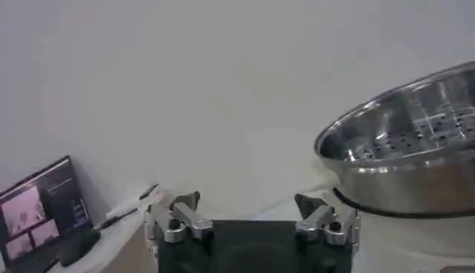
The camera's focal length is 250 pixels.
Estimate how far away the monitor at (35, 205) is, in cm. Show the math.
True span ≈ 24.7 cm
Edge pixels: (23, 180), (53, 243)
Span in pixels = √((53 - 23)² + (243 - 180)²) = 70 px
Depth = focal length · true span / span in pixels = 250 · 24.7 / 70 = 88.2 cm
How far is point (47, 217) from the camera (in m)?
0.812
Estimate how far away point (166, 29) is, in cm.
70.2
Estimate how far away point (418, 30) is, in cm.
60.8
